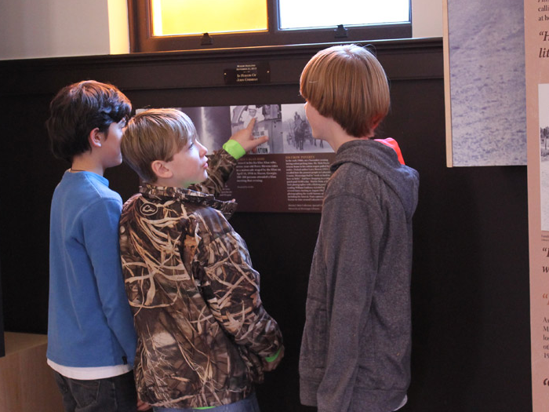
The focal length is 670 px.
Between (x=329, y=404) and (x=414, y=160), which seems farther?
(x=414, y=160)

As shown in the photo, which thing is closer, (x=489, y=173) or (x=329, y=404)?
(x=329, y=404)

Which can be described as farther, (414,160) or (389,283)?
(414,160)

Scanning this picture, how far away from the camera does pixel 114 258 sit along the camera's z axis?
215 centimetres

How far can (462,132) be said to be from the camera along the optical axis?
2.17 m

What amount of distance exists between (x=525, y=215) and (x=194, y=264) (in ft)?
4.15

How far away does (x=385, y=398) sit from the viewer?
1841 millimetres

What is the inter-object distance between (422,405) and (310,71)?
57.4 inches

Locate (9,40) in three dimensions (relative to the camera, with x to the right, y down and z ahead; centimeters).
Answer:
(-126, -78, 316)

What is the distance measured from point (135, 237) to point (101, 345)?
0.42 m

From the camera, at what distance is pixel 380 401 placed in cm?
184

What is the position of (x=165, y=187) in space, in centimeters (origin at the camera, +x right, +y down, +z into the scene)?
(-33, -5, 202)

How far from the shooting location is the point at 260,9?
2948mm

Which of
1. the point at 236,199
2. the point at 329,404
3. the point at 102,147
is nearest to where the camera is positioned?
the point at 329,404

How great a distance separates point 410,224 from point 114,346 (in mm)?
1054

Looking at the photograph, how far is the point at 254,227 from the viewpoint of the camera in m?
2.82

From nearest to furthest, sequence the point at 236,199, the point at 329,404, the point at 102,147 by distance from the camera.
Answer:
the point at 329,404
the point at 102,147
the point at 236,199

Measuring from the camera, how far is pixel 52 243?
2.26m

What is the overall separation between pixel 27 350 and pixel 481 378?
6.08 feet

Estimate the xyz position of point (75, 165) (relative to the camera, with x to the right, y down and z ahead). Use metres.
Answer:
(-0.68, -0.14, 2.29)

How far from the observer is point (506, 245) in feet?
8.21

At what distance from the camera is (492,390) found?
258cm

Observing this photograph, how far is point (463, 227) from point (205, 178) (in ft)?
3.37
